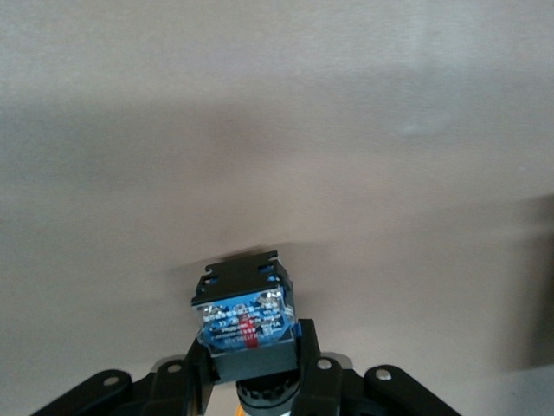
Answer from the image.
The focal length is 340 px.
Operator: Please report the distance between the lens and point column 330, row 172. Answer in cm. No need to be exact.
Robot: about 14 centimetres
Operator: Please report the distance between the lens and the blue relay located at column 244, row 322. Answer in cm. No need to be exact.
Robot: about 12 centimetres
Operator: Please report the distance between the lens and point column 411, row 241. Answer in cm. No need to be exact.
Robot: about 16 centimetres
Operator: Please report the distance between the lens and point column 154, row 289. Answer in cm. No need to be exact.
Robot: about 15 centimetres
Operator: Please report the distance between the lens and point column 532, row 30. Answer in cm. No need to be exact.
Robot: about 13 centimetres
